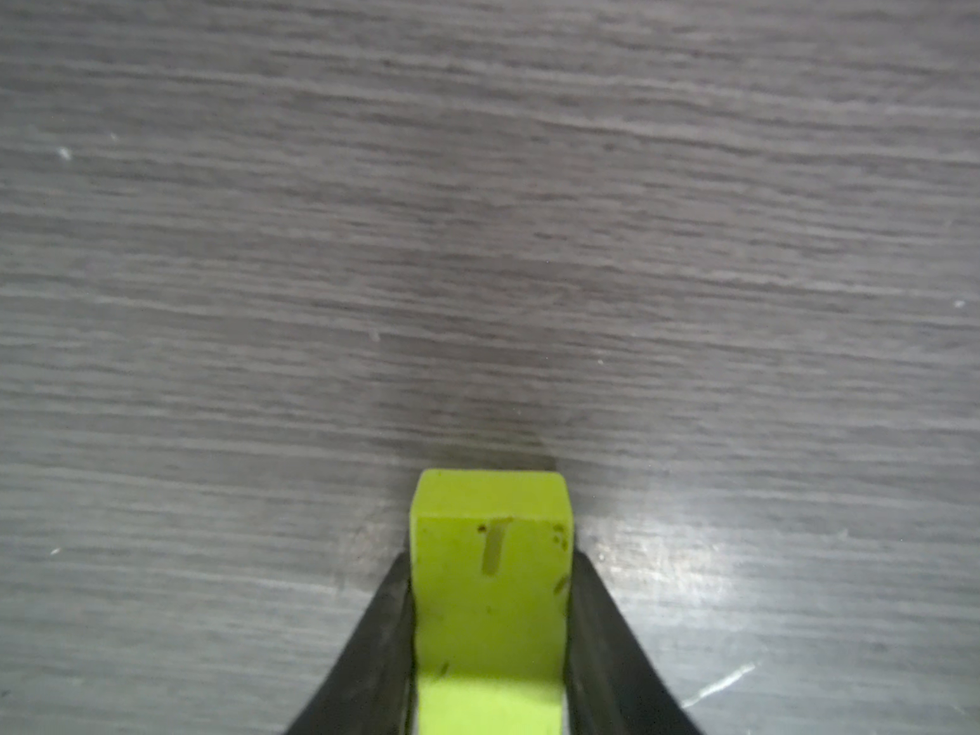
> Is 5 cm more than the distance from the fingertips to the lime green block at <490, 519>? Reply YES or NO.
YES
